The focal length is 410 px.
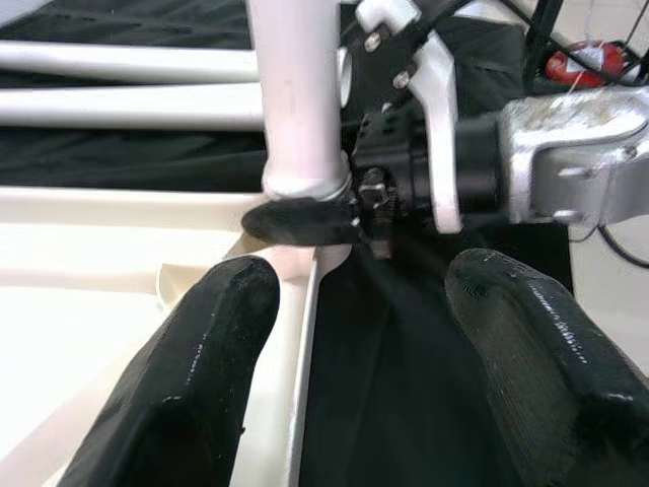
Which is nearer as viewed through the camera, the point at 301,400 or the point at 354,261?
the point at 301,400

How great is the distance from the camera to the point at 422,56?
178 mm

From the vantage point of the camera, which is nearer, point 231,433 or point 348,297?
point 231,433

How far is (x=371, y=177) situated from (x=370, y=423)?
0.384ft

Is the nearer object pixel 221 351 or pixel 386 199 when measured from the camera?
pixel 221 351

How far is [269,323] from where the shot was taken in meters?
0.094

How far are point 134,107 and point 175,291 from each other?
0.179m

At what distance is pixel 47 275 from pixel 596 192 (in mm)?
288

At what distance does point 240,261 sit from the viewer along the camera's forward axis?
0.319 ft

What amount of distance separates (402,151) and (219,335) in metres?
0.149

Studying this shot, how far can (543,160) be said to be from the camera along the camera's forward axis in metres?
0.168

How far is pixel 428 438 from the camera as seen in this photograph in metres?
0.190

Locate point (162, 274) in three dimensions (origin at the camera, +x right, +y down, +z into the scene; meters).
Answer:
(-0.092, 0.017, 0.227)

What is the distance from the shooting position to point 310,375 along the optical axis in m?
0.212

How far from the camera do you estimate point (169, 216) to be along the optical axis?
253mm

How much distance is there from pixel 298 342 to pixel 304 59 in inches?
5.29

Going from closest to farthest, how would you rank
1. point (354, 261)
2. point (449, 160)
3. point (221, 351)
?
point (221, 351) < point (449, 160) < point (354, 261)

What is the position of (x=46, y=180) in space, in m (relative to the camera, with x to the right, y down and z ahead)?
(-0.216, -0.048, 0.314)

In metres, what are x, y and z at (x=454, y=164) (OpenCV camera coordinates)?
(0.057, -0.035, 0.186)

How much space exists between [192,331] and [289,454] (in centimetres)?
12.4

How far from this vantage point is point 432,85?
18.0cm

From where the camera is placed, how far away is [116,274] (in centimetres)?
24.0

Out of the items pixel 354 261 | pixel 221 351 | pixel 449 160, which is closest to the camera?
pixel 221 351
